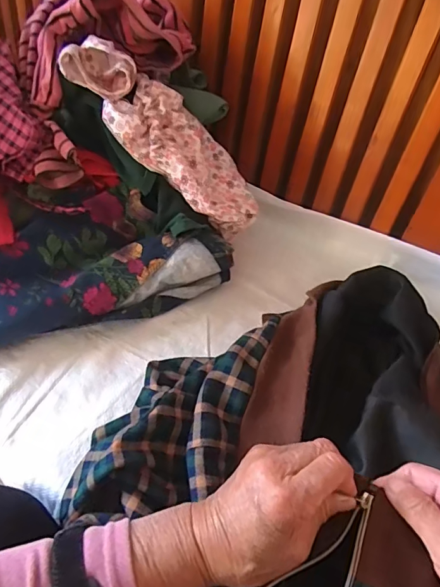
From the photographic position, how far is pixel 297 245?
632 mm

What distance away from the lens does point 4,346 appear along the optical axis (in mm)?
479

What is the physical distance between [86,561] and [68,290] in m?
0.288

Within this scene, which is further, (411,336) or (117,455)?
(411,336)

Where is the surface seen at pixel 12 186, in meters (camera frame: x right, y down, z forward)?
(-0.248, -0.128, 0.509)

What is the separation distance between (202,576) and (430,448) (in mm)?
239

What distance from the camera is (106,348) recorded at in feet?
1.648

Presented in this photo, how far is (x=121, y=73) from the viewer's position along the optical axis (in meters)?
0.471

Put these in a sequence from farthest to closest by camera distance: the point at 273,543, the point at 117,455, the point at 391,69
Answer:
the point at 391,69
the point at 117,455
the point at 273,543

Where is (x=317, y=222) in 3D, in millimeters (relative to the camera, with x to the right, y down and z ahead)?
(148, -108, 645)

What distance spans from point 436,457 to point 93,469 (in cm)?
30.7

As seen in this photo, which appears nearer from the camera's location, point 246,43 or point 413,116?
point 413,116

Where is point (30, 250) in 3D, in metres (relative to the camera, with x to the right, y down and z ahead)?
(-0.221, -0.051, 0.496)

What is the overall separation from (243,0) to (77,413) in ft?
1.764

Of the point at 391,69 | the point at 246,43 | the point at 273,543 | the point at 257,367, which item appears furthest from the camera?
the point at 246,43

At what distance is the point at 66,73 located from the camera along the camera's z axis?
44.4cm

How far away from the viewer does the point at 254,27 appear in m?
0.547

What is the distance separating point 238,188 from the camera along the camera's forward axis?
0.542m

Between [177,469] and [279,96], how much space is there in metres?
0.481

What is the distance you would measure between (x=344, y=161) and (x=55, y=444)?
492 mm

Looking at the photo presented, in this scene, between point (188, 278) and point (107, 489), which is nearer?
point (107, 489)

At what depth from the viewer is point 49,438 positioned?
432 millimetres

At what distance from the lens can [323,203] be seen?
62.3 cm
